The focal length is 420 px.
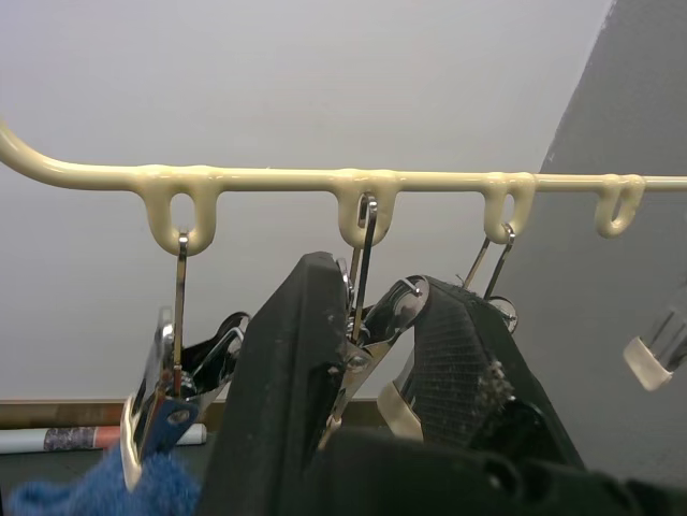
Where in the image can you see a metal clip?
(360, 324)

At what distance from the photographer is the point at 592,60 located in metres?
0.79

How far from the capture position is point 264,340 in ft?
0.23

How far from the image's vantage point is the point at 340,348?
0.233 ft

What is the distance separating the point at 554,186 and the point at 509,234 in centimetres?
2.6

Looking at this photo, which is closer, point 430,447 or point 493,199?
point 430,447

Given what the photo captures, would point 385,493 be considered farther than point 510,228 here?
No

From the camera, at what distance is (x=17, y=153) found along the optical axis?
108mm

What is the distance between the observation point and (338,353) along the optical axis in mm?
70

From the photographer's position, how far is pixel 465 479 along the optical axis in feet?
0.17

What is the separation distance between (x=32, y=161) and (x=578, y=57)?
36.59 inches

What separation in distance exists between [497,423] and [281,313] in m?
0.04

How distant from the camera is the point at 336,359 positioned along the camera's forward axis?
0.07 m

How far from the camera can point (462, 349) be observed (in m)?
0.08

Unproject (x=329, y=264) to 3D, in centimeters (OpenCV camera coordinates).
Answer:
(-0.4, 0.1, 9.1)

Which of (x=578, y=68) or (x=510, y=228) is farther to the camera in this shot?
(x=578, y=68)

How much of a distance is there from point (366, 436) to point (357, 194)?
78mm

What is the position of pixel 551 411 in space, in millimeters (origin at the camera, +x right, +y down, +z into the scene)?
(32, 23, 64)
